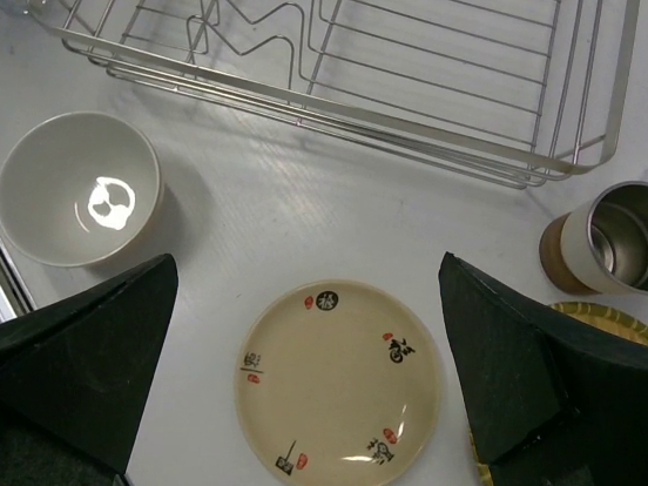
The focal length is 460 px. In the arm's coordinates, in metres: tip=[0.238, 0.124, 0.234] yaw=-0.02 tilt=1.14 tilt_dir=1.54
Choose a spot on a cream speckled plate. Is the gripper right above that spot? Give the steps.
Cream speckled plate: pixel (337, 387)
Where the gripper would land: (312, 307)
Offset right in the image ≈ 0.018 m
Offset up in the image ≈ -0.061 m
Image right, in the arm's axes = (cos(yaw), sin(yaw)) = (cos(-0.02), sin(-0.02)) = (1.000, -0.020)
Image up, in the arm's axes = (-sin(yaw), cos(yaw)) = (0.020, 1.000)
Move = offset right × image right + offset up × image up = 0.018 × (1.000, -0.020) + (-0.061) × (0.020, 1.000) = (0.017, -0.061) m
Target = tip + move = (0.238, 0.124) + (0.017, -0.061) = (0.255, 0.063) m
Length of the move = √(0.017² + (-0.061)²) = 0.063 m
Lined up (within 0.02 m)? 0.063 ≥ 0.02, so no
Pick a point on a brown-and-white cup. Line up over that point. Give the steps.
Brown-and-white cup: pixel (613, 241)
Where the gripper would land: (312, 307)
Offset right in the image ≈ 0.241 m
Offset up in the image ≈ 0.050 m
Image right, in the arm's axes = (cos(yaw), sin(yaw)) = (cos(-0.02), sin(-0.02)) = (1.000, -0.020)
Image up, in the arm's axes = (-sin(yaw), cos(yaw)) = (0.020, 1.000)
Move = offset right × image right + offset up × image up = 0.241 × (1.000, -0.020) + 0.050 × (0.020, 1.000) = (0.242, 0.045) m
Target = tip + move = (0.238, 0.124) + (0.242, 0.045) = (0.480, 0.169) m
Length of the move = √(0.242² + 0.045²) = 0.246 m
Lined up before the move (within 0.02 m)? 0.246 ≥ 0.02, so no
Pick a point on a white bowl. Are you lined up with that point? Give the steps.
White bowl: pixel (79, 188)
Where the gripper would land: (312, 307)
Offset right in the image ≈ -0.200 m
Offset up in the image ≈ 0.098 m
Image right, in the arm's axes = (cos(yaw), sin(yaw)) = (cos(-0.02), sin(-0.02)) = (1.000, -0.020)
Image up, in the arm's axes = (-sin(yaw), cos(yaw)) = (0.020, 1.000)
Move = offset right × image right + offset up × image up = -0.200 × (1.000, -0.020) + 0.098 × (0.020, 1.000) = (-0.198, 0.102) m
Target = tip + move = (0.238, 0.124) + (-0.198, 0.102) = (0.040, 0.226) m
Length of the move = √((-0.198)² + 0.102²) = 0.223 m
Lined up (within 0.02 m)? 0.223 ≥ 0.02, so no
